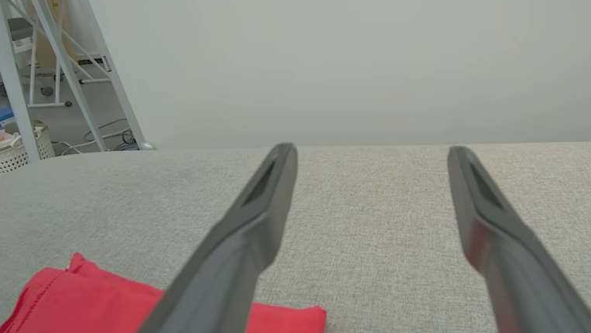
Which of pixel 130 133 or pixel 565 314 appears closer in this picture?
pixel 565 314

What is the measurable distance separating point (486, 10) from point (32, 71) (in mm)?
2851

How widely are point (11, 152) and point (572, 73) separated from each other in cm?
170.1

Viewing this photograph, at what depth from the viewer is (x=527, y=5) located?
499 mm

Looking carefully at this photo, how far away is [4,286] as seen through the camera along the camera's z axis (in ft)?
1.26

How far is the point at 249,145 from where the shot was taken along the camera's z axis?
849 millimetres

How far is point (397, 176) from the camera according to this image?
0.40 metres

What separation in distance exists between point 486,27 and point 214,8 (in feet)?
1.58

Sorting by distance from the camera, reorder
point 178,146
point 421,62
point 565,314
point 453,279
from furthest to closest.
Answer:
point 178,146 → point 421,62 → point 453,279 → point 565,314

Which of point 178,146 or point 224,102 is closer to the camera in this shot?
point 224,102

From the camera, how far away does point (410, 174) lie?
39.8cm

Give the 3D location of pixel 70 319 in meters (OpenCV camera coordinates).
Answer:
(-0.146, 0.099, 0.285)

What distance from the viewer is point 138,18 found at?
77.3 cm

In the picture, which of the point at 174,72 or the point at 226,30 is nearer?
the point at 226,30

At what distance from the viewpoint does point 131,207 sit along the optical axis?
45.1 cm

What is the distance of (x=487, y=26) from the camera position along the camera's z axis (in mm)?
537

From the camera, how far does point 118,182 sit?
0.52 m

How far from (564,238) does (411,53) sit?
416 millimetres

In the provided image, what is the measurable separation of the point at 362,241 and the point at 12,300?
298 millimetres

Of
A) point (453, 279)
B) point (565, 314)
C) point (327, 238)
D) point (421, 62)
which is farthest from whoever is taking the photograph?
point (421, 62)

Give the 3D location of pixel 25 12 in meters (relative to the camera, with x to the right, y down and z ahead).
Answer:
(-1.526, -0.881, 2.276)

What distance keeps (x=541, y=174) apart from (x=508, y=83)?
0.28 m

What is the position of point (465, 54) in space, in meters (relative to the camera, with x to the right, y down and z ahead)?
(0.278, -0.182, 0.574)
